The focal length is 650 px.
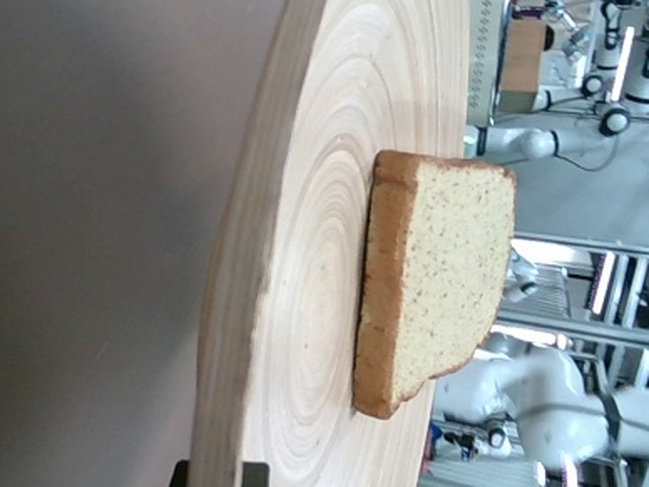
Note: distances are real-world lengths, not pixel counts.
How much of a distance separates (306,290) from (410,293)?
6.3 centimetres

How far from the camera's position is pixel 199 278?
47.3 cm

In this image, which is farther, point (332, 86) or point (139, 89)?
point (139, 89)

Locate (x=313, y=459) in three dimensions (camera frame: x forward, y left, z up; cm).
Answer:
(23.5, 0.4, -7.9)

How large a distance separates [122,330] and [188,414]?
13.9cm

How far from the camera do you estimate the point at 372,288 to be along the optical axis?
0.257m

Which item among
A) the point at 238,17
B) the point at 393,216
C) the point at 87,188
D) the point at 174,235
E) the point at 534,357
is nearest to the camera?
the point at 393,216

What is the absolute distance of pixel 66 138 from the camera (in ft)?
0.969

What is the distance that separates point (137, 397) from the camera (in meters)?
0.400

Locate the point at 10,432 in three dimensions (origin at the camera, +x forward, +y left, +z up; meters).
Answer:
(0.282, 0.143, -0.087)

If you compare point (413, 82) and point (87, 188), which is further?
point (87, 188)

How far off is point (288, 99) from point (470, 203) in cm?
17.4

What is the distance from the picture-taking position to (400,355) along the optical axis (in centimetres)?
26.3

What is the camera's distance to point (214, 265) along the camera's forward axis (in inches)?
4.46

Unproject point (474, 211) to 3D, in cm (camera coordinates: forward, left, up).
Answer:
(28.4, -6.3, 1.3)

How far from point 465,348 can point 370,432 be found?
0.061 metres

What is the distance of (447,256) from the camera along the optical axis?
0.275 metres

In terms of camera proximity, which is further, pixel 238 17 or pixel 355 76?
pixel 238 17

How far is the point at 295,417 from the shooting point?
21.4 centimetres

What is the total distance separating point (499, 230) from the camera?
0.310 metres

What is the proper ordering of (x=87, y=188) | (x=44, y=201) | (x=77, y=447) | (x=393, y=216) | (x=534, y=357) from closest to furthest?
1. (x=393, y=216)
2. (x=44, y=201)
3. (x=87, y=188)
4. (x=77, y=447)
5. (x=534, y=357)

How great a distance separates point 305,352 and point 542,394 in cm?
102.2

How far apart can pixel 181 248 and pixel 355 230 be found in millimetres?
223
